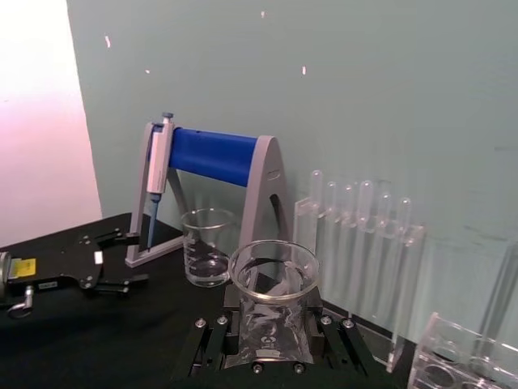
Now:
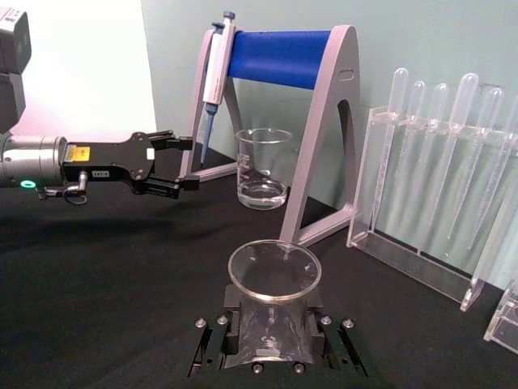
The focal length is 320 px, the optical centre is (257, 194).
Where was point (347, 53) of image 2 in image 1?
[272, 158]
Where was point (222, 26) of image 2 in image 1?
[161, 125]
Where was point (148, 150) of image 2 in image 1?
[96, 254]
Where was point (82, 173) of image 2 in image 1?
[29, 287]
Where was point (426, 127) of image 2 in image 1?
[341, 218]
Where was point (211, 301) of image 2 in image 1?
out of view
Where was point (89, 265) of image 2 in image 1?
[34, 378]
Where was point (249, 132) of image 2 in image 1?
[193, 212]
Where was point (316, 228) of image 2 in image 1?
hidden
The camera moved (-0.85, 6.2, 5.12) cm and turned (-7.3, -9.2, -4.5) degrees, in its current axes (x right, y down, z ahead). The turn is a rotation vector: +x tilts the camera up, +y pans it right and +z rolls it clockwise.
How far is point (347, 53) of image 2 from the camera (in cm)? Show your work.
Same point in image 1: (272, 158)
Lens distortion: small
Without the rotation = (272, 158) rotated by (7.3, 9.2, 4.5) degrees = (330, 118)
Shift in y = 118 − 53 = 65 px
Pixels from centre = 118 − 194 = -76 px
Depth = (focal length × move down − pixels from centre × move ahead) / shift = (320 × 6.2 − (-76) × 5.12) / 65 = (1984 − (-389.12)) / 65 = 2373.12 / 65 = 36.5 cm
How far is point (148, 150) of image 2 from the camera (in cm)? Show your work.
Same point in image 1: (96, 254)
Lens distortion: small
Without the rotation = (96, 254) rotated by (7.3, 9.2, 4.5) degrees = (155, 200)
Shift in y = 200 − 150 = 50 px
Pixels from centre = 200 − 194 = 6 px
Depth = (focal length × move down − pixels from centre × move ahead) / shift = (320 × 6.2 − 6 × 5.12) / 50 = (1984 − 30.72) / 50 = 1953.28 / 50 = 39.1 cm
